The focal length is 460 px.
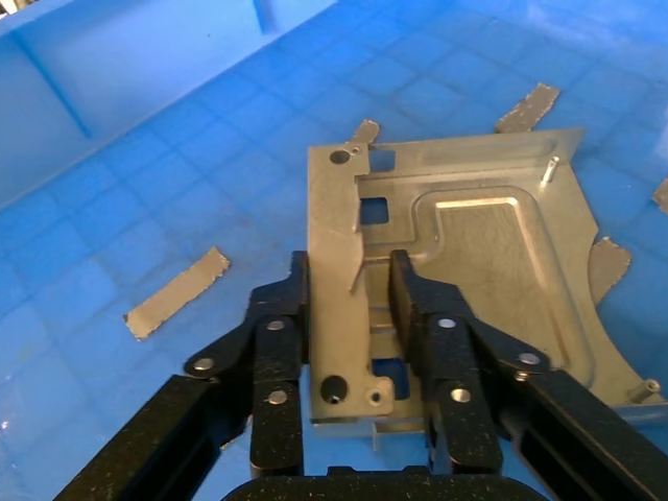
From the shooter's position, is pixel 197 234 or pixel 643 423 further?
pixel 197 234

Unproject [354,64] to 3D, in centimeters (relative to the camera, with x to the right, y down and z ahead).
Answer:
(1.2, -11.5, 28.2)

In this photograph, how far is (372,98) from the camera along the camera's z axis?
26.2 cm

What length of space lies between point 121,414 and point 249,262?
3.27 inches

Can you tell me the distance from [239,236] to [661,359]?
180 millimetres

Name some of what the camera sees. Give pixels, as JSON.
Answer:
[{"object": "blue bin", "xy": [85, 262]}]

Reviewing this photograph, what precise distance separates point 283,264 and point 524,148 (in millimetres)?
120

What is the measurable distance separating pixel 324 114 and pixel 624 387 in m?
0.194

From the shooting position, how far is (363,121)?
0.253m

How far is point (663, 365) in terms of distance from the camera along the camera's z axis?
0.166 metres

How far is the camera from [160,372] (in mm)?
187

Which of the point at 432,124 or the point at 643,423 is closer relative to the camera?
the point at 643,423

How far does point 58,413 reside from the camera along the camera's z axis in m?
0.182

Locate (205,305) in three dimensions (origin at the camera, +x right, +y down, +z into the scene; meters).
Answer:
(-0.058, 0.025, 0.201)

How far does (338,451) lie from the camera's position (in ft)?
0.515

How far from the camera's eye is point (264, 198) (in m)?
0.231

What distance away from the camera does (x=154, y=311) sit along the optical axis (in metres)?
0.203
